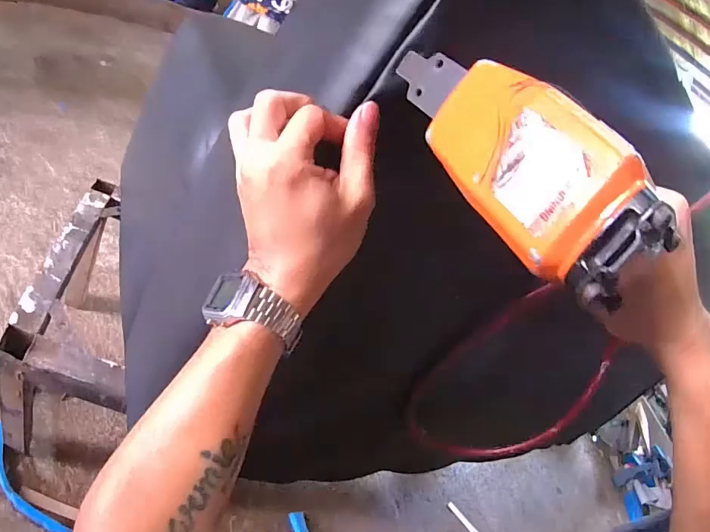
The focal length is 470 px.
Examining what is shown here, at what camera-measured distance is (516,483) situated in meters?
1.53

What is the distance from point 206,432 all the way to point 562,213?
20.0 centimetres

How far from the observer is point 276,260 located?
255 mm

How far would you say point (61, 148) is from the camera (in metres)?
1.46

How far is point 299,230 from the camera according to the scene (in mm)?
247

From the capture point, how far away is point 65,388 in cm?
53.8

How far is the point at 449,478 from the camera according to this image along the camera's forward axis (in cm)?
135.1

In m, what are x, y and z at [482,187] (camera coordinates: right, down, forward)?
(0.049, -0.031, 0.173)

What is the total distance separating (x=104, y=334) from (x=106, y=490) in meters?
0.94

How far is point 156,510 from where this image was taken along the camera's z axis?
0.20m

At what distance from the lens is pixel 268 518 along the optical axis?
90.7 cm

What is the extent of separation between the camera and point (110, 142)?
1655 millimetres

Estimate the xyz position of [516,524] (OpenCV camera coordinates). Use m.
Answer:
(0.582, 0.863, 1.353)

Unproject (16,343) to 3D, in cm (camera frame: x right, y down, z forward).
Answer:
(-46.3, 9.7, 51.1)
